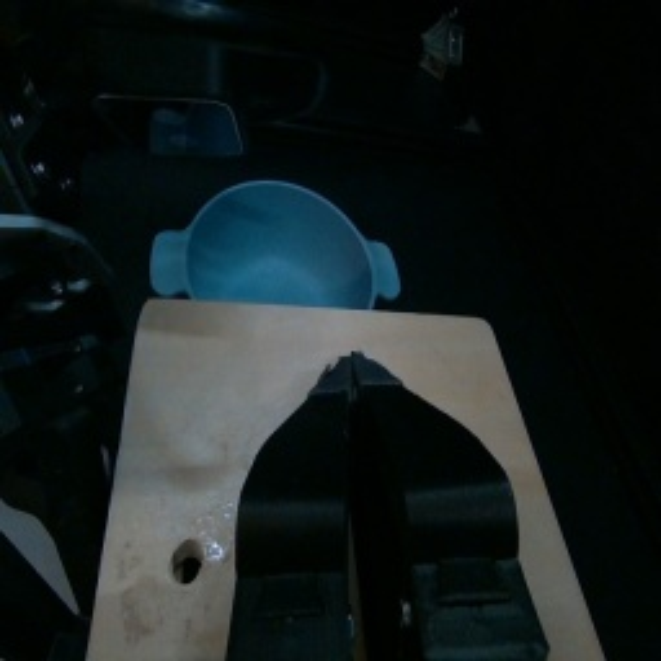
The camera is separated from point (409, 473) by 7.9 cm.
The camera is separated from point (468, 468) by 7.8 cm.
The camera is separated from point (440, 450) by 8.4 cm.
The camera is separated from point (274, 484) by 7.7 cm.
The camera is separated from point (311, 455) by 8.5 cm.
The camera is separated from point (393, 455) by 8.5 cm.
